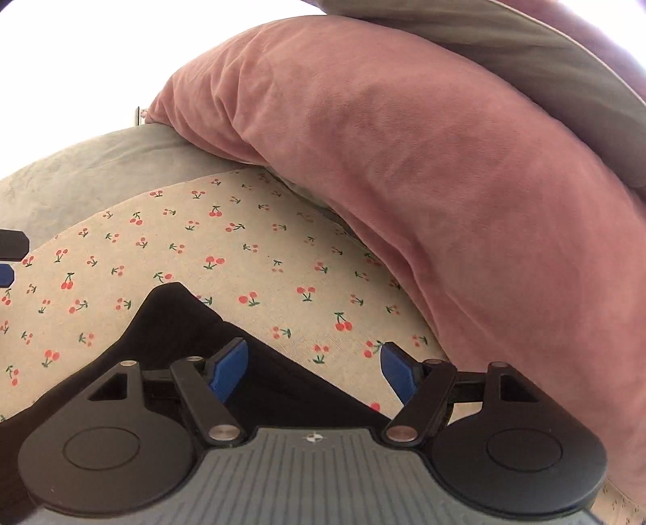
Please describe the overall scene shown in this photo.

A dark grey gripper with blue pads is positioned over a cream fabric printed with red cherries. A piece of black fabric lies on the print, and a large pink pillow rests to the right. Grey fabric and a bright white background are visible behind them.

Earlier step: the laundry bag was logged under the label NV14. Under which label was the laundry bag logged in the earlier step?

Label NV14

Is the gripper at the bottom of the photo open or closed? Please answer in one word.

Open

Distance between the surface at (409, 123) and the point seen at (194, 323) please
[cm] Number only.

17.2

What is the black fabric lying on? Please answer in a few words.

The cherry-print sheet

